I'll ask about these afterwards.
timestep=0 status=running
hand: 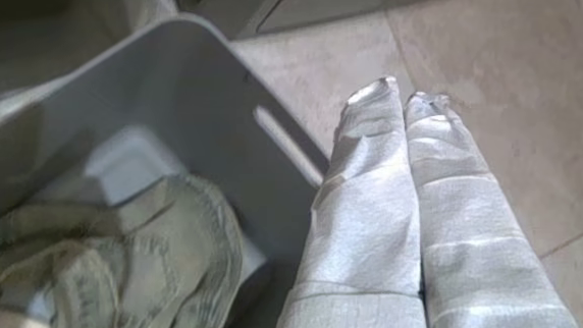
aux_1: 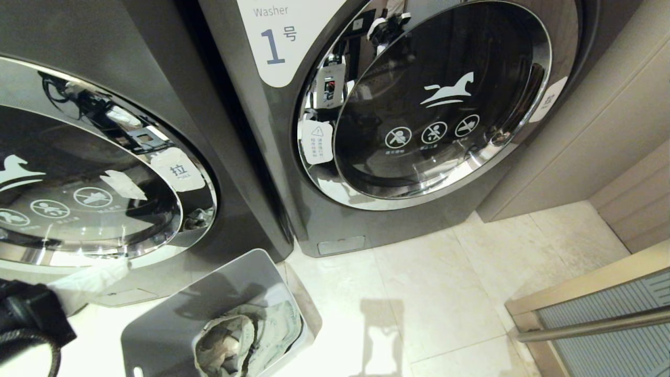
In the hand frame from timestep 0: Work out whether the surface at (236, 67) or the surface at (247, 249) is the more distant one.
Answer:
The surface at (247, 249)
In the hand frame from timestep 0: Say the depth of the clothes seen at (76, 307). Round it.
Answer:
Approximately 25 inches
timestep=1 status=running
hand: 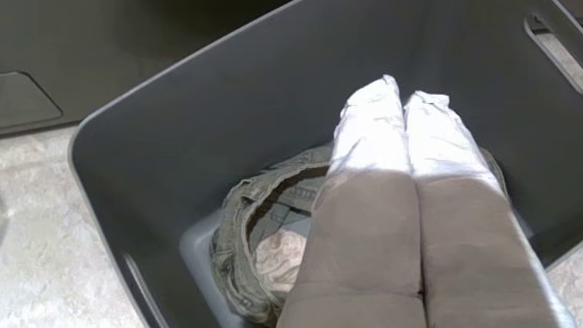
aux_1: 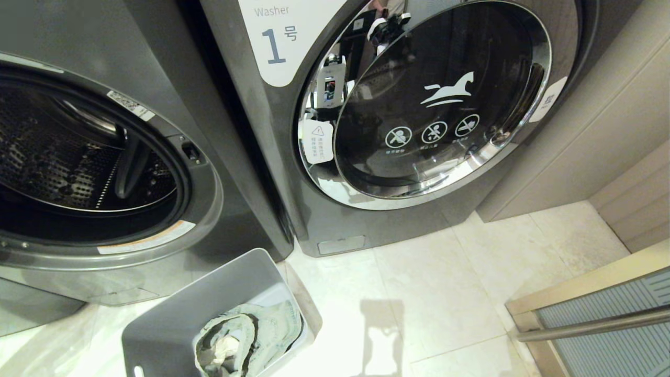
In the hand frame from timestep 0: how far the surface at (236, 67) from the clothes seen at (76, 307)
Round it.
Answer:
Approximately 12 inches
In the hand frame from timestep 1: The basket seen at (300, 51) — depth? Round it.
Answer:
Approximately 22 inches
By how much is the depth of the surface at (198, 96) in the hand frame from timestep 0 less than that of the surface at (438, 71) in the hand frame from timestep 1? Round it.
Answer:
5 inches
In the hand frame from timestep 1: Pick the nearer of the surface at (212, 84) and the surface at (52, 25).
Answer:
The surface at (212, 84)
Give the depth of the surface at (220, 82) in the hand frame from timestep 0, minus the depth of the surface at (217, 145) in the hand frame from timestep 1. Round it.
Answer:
-4 inches
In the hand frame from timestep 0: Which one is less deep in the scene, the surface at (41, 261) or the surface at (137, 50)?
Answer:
The surface at (137, 50)
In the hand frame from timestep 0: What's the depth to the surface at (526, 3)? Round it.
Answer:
Approximately 37 inches
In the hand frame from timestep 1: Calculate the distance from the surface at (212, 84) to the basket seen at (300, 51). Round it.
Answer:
Approximately 3 inches
